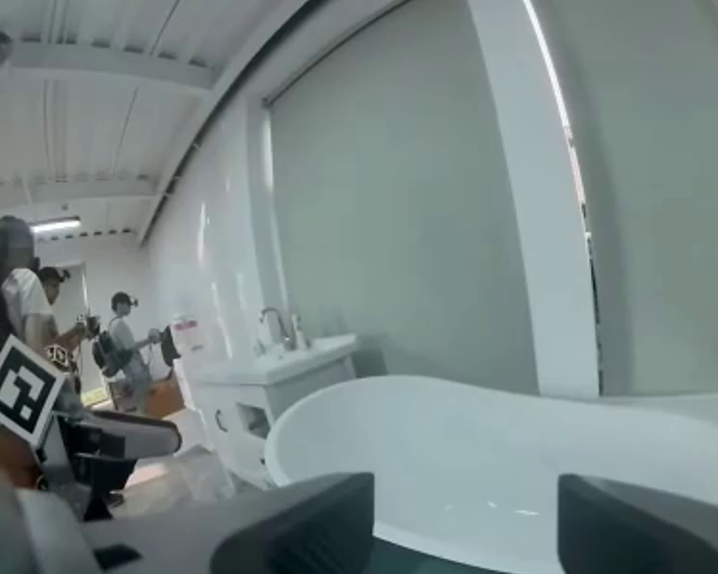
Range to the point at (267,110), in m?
2.141 m

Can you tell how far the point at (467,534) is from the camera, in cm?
65.9 cm

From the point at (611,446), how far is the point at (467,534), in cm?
53.6 cm

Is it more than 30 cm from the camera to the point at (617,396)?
yep

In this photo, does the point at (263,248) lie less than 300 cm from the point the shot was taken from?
yep

